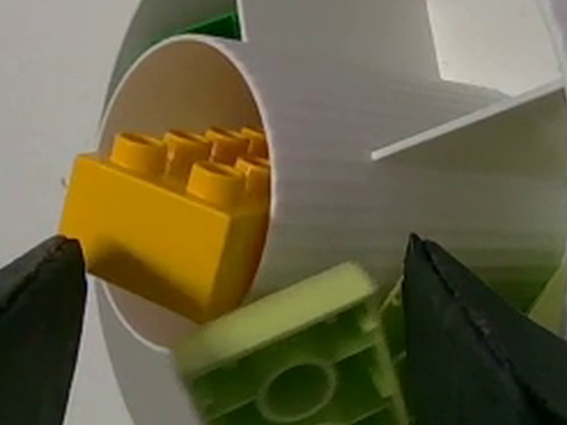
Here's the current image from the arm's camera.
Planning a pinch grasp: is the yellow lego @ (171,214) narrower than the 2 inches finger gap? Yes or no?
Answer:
Yes
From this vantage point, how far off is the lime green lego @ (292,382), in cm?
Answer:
14 centimeters, roughly.
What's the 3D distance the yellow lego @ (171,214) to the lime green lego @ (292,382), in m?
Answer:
Best guess: 0.03 meters.
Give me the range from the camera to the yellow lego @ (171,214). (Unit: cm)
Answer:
15 centimeters, roughly.
